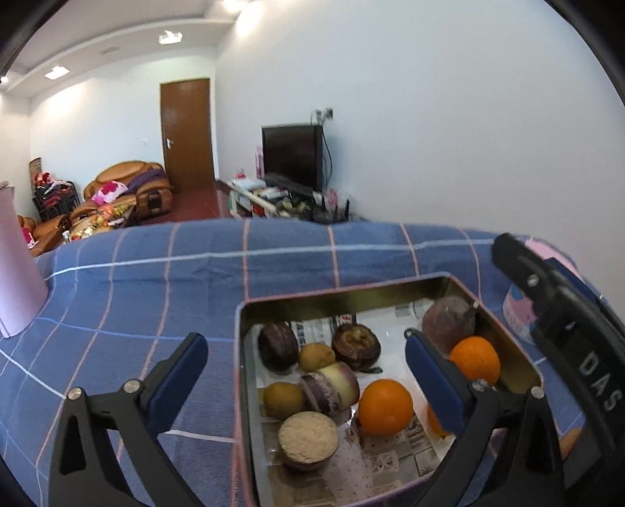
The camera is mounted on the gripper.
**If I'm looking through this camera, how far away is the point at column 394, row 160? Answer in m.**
It's 1.061m away.

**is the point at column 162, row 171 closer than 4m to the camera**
Yes

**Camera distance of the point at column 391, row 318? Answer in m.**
It's 0.213m away.

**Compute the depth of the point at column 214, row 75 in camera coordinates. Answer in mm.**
2947mm.

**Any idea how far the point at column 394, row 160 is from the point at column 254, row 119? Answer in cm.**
My estimate is 181.9cm.

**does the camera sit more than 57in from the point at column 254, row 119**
Yes

